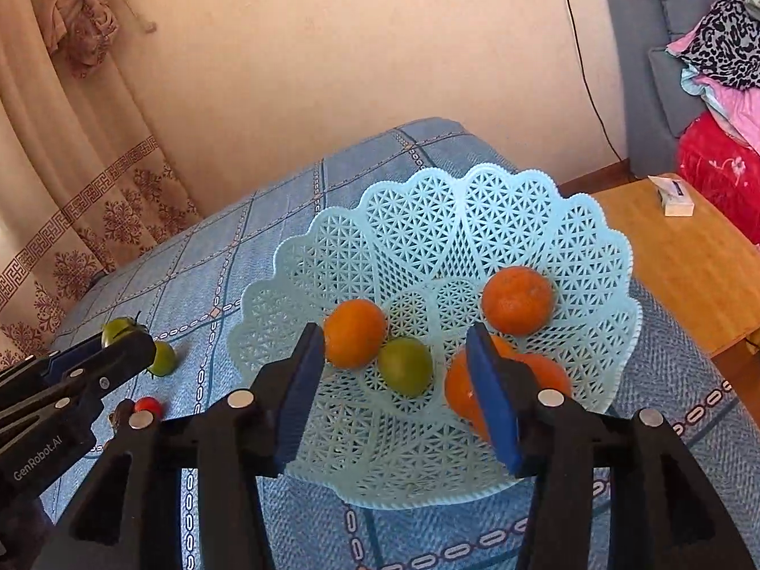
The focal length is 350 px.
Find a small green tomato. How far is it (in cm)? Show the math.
Position in the image: (405, 365)
Opposite edges: (377, 367), (433, 367)
Span in the image = 433 - 377 = 56 px
Actual span: about 2.8 cm
Depth = focal length * actual span / span in the image = 350 * 2.8 / 56 = 17.5 cm
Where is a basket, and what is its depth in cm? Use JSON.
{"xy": [436, 224], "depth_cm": 25.2}
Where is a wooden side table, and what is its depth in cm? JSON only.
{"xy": [681, 258], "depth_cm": 62.0}
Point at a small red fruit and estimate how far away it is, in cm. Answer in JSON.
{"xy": [149, 404], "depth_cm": 22.3}
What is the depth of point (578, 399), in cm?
10.9
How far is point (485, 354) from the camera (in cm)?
10.0
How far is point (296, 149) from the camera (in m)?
1.107
